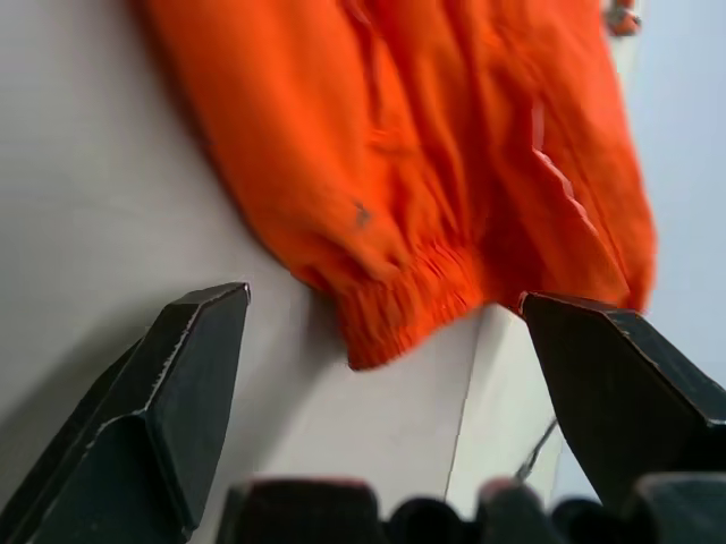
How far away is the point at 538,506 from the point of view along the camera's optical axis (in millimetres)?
55

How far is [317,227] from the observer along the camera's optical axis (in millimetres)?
97

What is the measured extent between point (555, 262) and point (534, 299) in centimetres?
6.2

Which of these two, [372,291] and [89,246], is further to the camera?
[372,291]

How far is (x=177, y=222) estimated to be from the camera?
0.300 feet

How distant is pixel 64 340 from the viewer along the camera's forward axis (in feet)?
0.259

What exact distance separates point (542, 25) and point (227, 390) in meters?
0.129

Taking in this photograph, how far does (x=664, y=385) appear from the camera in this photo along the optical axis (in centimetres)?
6.1

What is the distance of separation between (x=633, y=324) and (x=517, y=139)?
8.2cm

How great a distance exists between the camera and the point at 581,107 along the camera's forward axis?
133 mm

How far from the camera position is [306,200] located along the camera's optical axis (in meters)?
0.092

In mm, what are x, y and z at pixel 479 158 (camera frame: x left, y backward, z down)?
(-38, -140, -35)

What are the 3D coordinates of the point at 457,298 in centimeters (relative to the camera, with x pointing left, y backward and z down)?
(-3.1, -14.2, 0.9)

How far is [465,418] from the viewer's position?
245mm

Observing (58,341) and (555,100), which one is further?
(555,100)

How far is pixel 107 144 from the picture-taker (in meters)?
0.079

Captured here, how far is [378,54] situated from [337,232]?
4.6 cm

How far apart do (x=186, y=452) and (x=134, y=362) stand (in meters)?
0.015

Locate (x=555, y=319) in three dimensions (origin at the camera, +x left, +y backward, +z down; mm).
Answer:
(-40, -91, 10)

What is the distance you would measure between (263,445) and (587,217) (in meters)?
0.121

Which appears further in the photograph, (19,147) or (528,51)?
(528,51)
